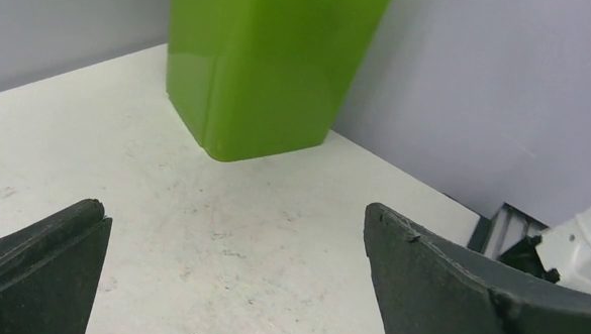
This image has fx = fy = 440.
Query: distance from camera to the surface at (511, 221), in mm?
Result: 760
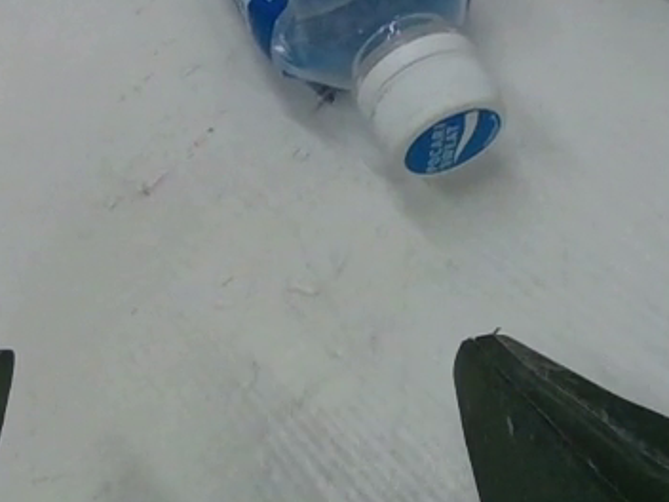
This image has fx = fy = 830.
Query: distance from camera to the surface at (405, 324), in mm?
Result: 212
